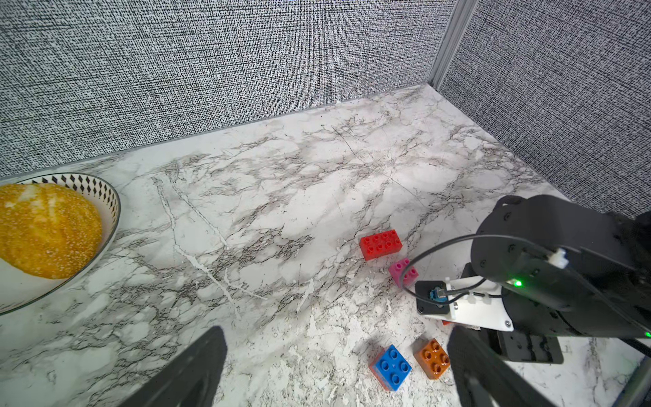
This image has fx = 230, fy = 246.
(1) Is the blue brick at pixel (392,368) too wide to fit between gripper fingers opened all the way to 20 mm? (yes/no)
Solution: yes
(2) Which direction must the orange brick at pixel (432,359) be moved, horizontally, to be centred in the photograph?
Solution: left
